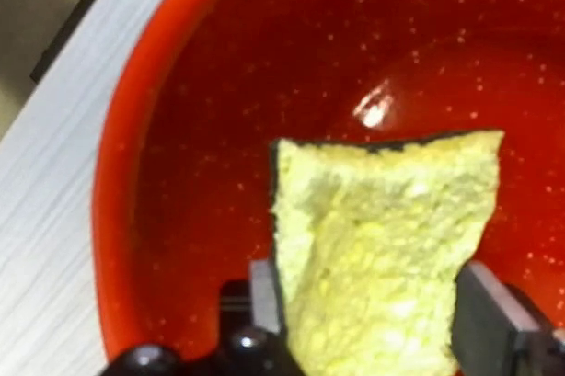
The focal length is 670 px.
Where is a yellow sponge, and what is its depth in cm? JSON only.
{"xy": [382, 206], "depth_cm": 15.4}
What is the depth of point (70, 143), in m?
0.197
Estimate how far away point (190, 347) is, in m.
0.176
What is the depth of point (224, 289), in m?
0.157
